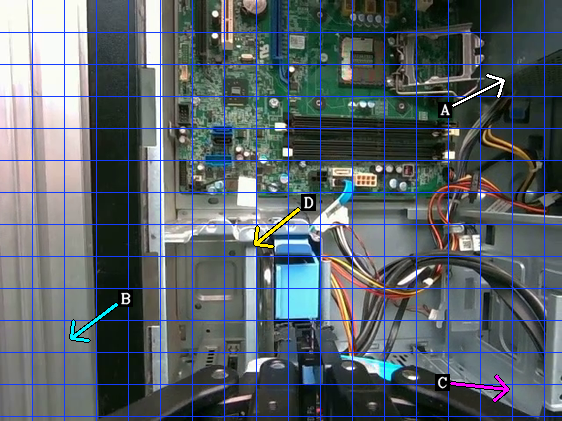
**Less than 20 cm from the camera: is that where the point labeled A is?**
no

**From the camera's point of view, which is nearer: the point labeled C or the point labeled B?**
point labeled C

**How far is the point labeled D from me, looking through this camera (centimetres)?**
16.5

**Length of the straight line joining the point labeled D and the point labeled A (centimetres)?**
25.2

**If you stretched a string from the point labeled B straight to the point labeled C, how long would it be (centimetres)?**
36.3

